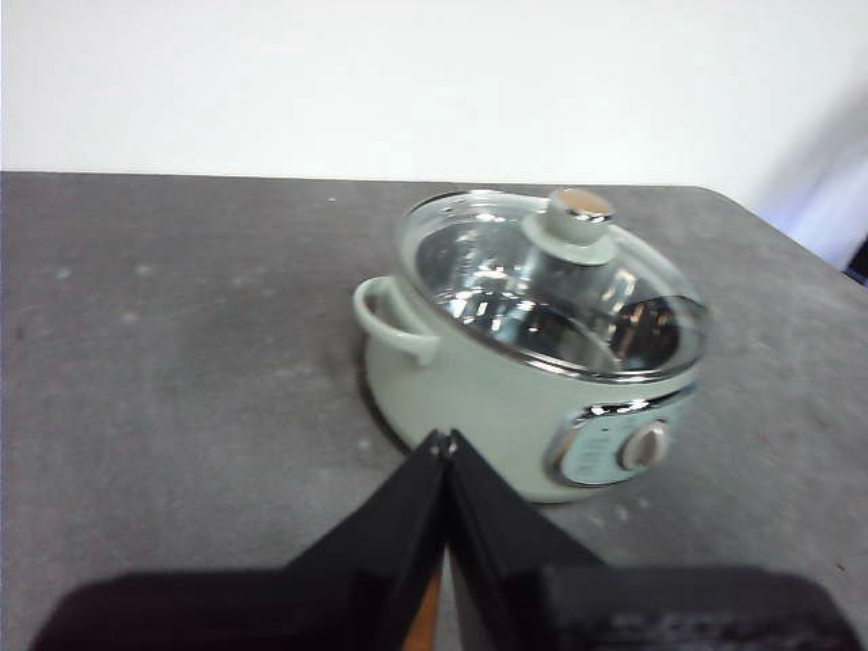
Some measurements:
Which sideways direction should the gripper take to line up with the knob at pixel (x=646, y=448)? right
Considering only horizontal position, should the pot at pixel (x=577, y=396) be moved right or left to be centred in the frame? left
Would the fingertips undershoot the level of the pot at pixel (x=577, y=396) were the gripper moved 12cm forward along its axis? yep
